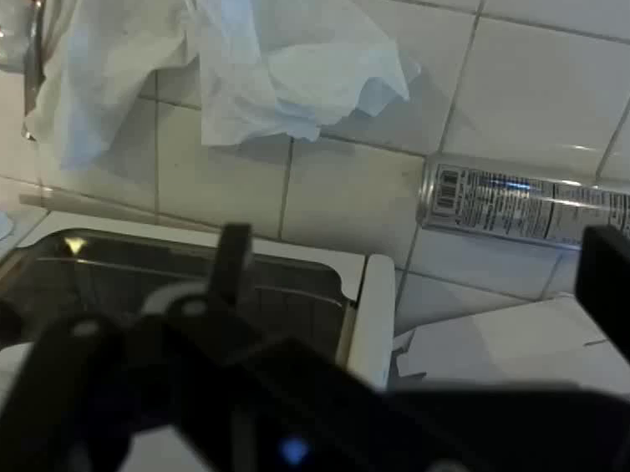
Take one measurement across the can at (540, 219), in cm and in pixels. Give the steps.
Physical size: about 4.6 cm
Opposite edges: (537, 242), (547, 177)
Apparent size = sqrt((547 - 537)^2 + (242 - 177)^2) = 66 px
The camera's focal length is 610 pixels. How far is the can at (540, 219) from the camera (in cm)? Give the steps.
Depth = focal length * physical size / apparent size = 610 * 4.6 / 66 = 42.5 cm
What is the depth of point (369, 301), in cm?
44.8
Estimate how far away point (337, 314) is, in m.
0.449
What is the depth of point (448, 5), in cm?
41.3
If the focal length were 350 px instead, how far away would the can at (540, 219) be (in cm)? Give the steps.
Depth = focal length * physical size / apparent size = 350 * 4.6 / 66 = 24.4 cm
